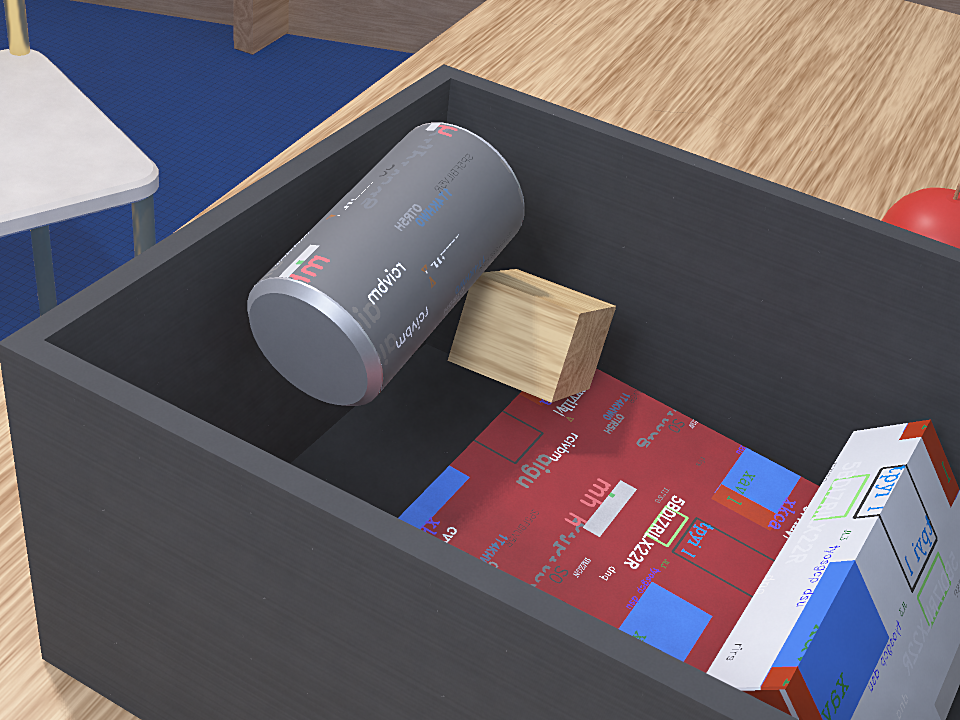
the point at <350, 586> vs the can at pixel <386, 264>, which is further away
the can at pixel <386, 264>
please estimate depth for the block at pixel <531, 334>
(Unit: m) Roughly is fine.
0.61 meters
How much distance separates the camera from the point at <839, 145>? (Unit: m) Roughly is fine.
1.05 meters
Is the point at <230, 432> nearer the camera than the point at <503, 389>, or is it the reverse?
the point at <230, 432>
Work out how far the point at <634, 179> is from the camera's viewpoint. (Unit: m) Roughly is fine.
0.67 meters
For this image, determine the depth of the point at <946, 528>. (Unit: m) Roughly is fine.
0.62 meters
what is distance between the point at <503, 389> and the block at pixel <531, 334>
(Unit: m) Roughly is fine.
0.16 meters
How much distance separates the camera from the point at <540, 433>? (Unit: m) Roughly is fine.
0.63 meters
